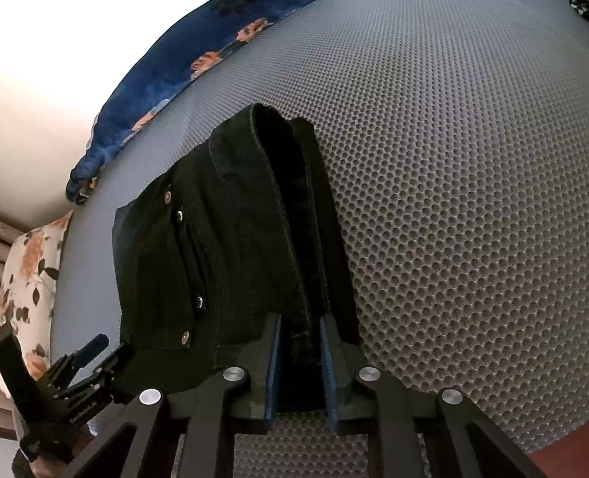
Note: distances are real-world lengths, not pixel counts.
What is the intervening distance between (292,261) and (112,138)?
58.5 cm

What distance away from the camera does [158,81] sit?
402 mm

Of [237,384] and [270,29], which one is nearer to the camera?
[237,384]

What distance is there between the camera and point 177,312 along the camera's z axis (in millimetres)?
180

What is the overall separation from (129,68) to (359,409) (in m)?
0.682

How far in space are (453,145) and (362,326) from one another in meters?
0.117

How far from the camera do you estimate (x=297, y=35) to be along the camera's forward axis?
302mm

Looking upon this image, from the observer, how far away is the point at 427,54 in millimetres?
174

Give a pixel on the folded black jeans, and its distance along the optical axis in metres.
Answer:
[219, 252], 0.154 metres

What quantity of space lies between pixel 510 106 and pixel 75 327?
60.2cm

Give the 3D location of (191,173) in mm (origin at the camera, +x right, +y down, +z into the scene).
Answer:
(-69, -44, 173)

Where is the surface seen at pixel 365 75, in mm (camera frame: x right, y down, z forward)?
(60, -141, 201)

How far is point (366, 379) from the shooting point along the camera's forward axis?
0.240ft

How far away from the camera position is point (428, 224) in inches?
5.08

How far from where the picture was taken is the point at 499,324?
0.092 meters

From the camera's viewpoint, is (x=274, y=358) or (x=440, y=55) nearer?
(x=274, y=358)

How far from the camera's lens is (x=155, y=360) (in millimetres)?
180
